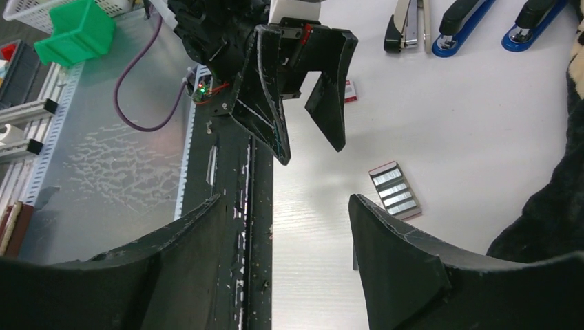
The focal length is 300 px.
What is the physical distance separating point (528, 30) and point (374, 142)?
0.252 m

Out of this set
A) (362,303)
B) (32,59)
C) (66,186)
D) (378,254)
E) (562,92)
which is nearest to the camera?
(378,254)

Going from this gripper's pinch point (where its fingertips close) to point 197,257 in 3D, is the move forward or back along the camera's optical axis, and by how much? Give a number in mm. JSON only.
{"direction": "back", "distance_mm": 50}

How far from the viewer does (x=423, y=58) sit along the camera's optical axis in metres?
0.462

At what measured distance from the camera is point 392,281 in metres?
0.087

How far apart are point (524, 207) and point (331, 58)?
0.864 ft

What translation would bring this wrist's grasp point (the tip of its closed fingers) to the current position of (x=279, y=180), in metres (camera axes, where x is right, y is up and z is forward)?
(-0.015, -0.005, 0.305)

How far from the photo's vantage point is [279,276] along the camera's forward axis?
0.398 m

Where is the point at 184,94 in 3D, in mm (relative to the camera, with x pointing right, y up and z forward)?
(-211, 142, 588)

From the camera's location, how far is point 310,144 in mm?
463

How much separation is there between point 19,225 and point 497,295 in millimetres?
739

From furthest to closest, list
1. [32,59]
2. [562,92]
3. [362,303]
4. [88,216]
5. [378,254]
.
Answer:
[32,59] → [88,216] → [562,92] → [362,303] → [378,254]

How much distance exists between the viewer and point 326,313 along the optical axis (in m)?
0.363

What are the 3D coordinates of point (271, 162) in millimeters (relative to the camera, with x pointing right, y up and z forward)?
(-30, 5, 472)

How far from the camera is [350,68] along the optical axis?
495 millimetres

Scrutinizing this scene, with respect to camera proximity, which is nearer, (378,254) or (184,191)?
(378,254)

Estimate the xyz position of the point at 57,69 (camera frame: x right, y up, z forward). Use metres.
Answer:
(-0.603, 0.251, 0.762)

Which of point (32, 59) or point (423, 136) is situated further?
point (32, 59)

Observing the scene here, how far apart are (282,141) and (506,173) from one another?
289 mm

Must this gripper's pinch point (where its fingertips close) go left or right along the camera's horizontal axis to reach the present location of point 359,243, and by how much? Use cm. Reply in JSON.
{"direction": "right", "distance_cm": 3.1}

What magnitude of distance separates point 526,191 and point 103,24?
90.3 cm

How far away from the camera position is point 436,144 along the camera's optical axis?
0.405 metres

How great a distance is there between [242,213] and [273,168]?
0.084 meters

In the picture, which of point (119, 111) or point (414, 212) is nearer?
point (414, 212)

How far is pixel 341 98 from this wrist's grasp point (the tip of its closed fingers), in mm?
206

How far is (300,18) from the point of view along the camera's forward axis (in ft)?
0.925

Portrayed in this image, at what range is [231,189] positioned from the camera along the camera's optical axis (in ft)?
1.544
